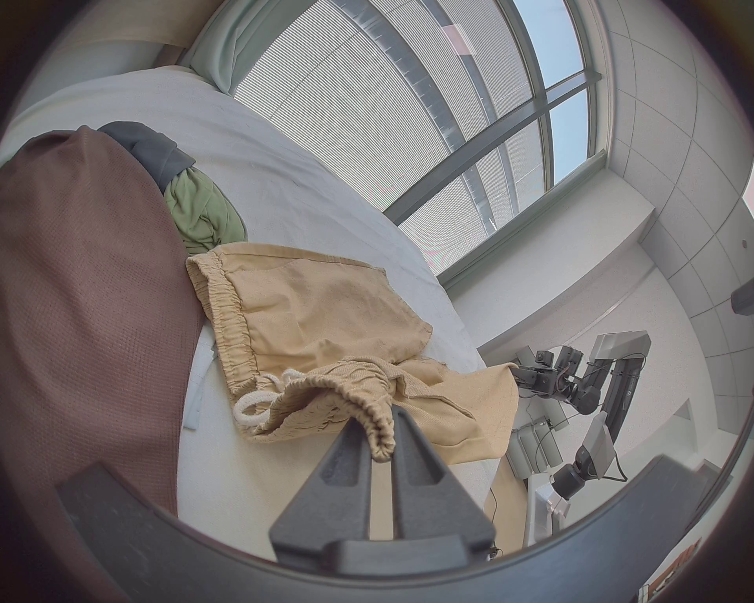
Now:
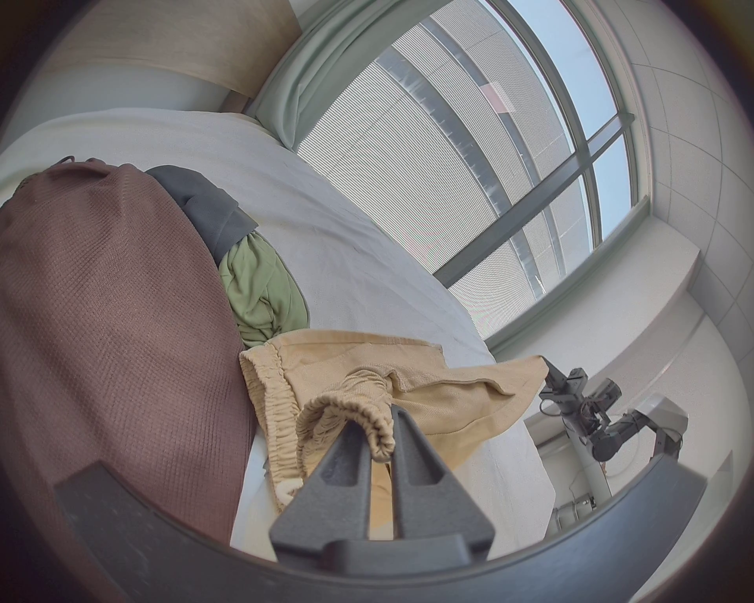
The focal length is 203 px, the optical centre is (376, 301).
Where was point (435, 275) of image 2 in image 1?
[384, 212]
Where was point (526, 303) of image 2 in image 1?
[478, 241]
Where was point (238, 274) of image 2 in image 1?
[181, 198]
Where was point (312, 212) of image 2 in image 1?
[248, 151]
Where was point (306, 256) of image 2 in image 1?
[243, 188]
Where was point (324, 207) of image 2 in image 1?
[261, 145]
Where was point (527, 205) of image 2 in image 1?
[480, 143]
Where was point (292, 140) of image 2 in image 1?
[228, 84]
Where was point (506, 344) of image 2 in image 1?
[458, 279]
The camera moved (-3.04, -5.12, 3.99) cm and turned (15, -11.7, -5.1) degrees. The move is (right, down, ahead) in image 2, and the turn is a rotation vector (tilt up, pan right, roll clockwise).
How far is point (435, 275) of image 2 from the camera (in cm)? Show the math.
Same point in image 1: (384, 212)
Lens distortion: small
Corrected for the turn = (384, 212) rotated by (-15, 11.7, 5.1) degrees = (430, 271)
Shift in x = 430 − 435 = -5 px, too small to triangulate
Depth ≈ 157.2 cm
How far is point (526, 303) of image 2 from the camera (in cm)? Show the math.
Same point in image 1: (478, 241)
Lens distortion: too large to triangulate
Depth ≈ 181.4 cm
